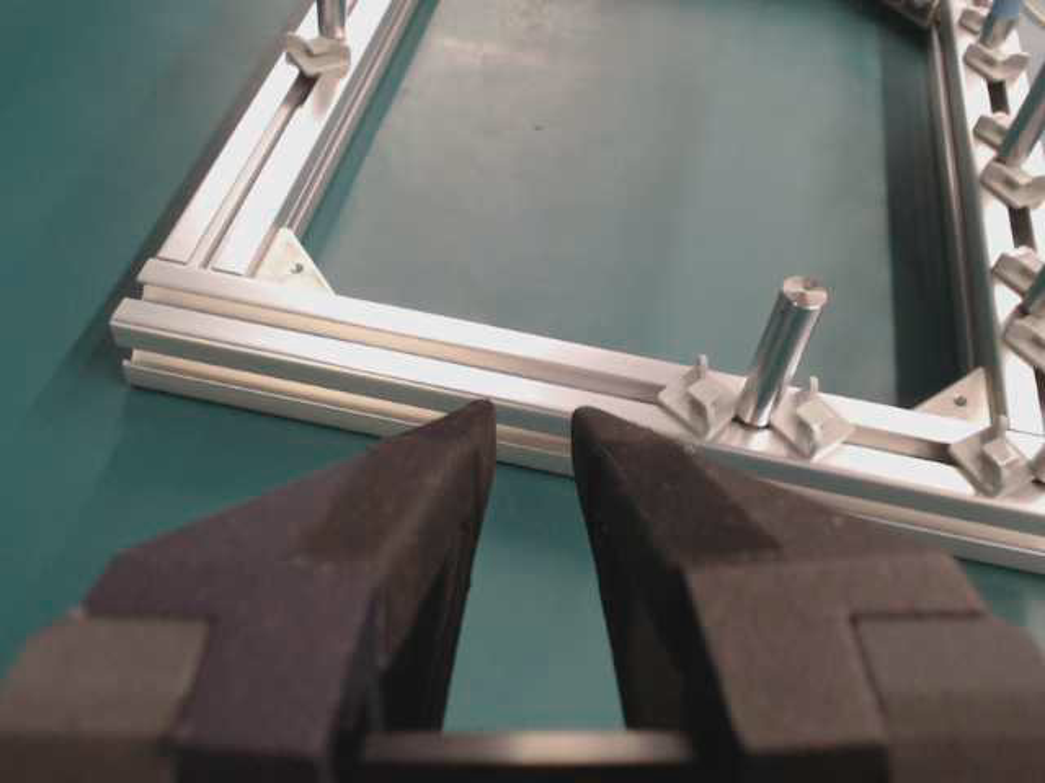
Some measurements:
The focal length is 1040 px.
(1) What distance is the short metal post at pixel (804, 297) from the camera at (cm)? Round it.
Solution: 27
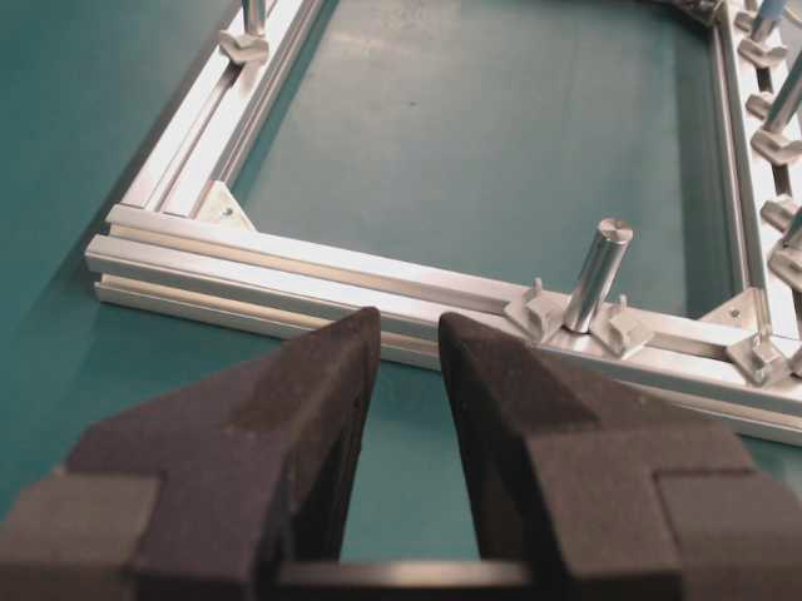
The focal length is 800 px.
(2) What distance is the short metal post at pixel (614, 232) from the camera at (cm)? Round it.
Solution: 27
